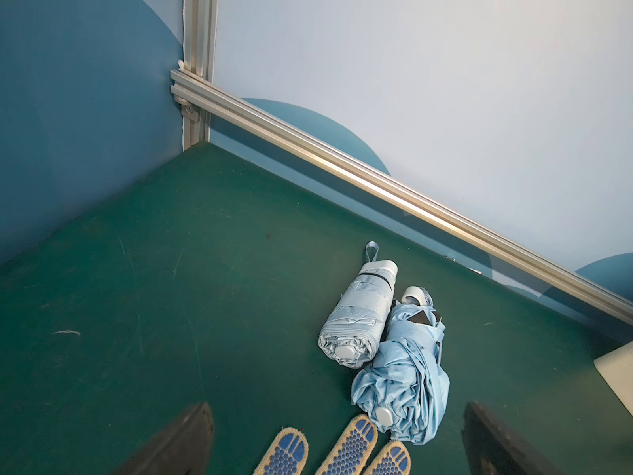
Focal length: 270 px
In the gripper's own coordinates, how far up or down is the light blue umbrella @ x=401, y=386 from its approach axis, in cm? 11.9 centimetres down.
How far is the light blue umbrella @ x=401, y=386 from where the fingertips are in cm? About 16.9 centimetres.
